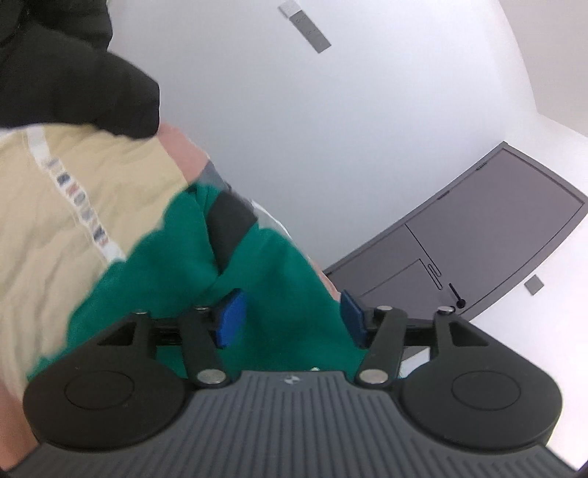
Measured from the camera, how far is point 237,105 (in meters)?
1.434

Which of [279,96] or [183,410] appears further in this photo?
[279,96]

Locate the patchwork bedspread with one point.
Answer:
(55, 206)

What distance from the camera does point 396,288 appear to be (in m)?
1.739

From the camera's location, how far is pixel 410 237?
191.3 centimetres

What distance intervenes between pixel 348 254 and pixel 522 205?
1.413 m

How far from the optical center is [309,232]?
2012mm

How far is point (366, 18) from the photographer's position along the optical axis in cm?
114.2

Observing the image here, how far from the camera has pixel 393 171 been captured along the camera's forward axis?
1.781 meters

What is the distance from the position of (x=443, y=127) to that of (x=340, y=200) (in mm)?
922

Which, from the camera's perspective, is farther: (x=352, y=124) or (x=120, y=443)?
(x=352, y=124)

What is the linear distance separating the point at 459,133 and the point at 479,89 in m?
0.387

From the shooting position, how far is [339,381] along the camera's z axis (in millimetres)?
62

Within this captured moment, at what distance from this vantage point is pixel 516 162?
60.87 inches

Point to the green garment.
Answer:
[279,294]

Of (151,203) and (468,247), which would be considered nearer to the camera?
(151,203)

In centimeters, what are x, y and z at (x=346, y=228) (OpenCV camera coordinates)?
(38.9, -12.1, 203.1)

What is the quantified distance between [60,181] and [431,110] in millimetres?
1926

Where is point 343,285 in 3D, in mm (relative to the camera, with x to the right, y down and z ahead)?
(376, 310, 2051)
